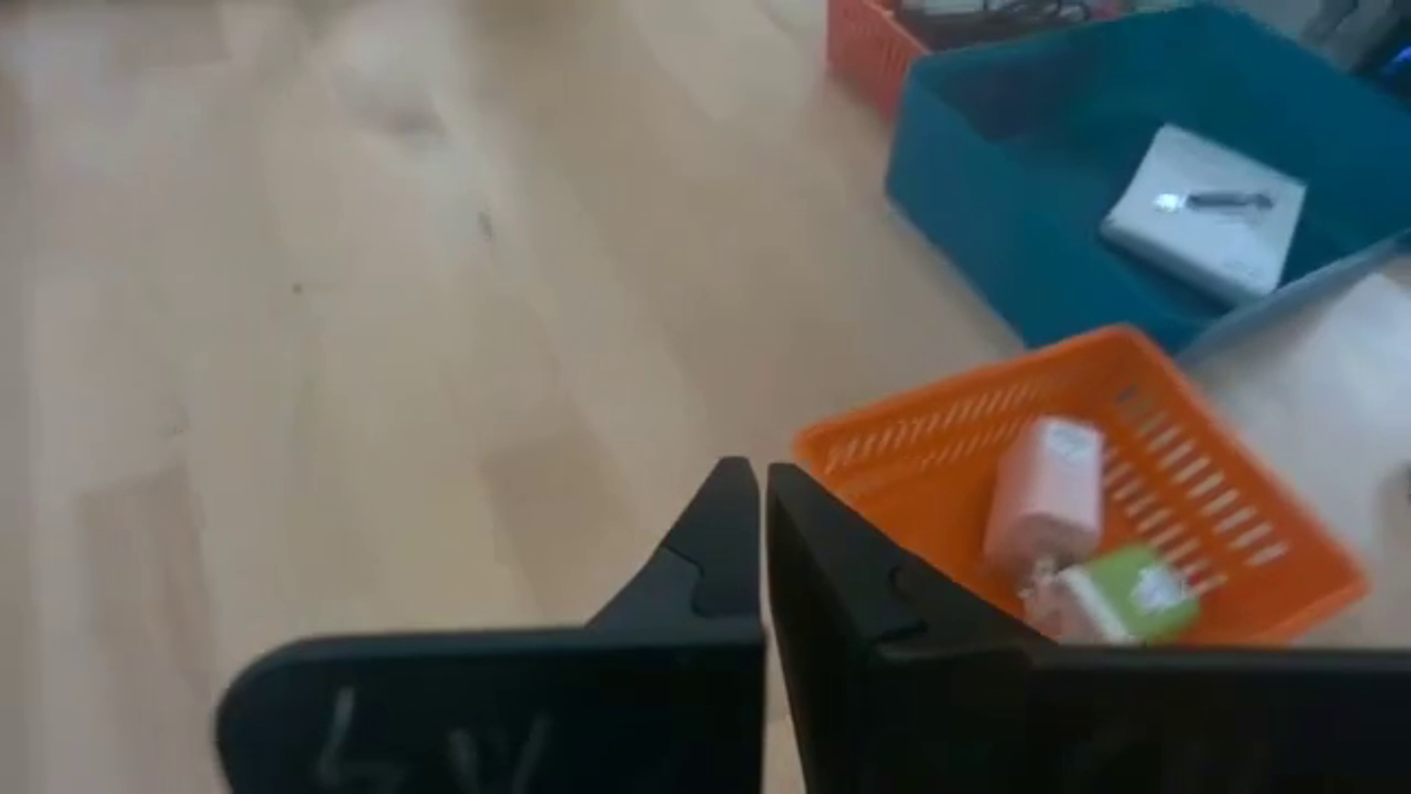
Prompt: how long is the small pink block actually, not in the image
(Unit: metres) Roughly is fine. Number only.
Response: 0.05

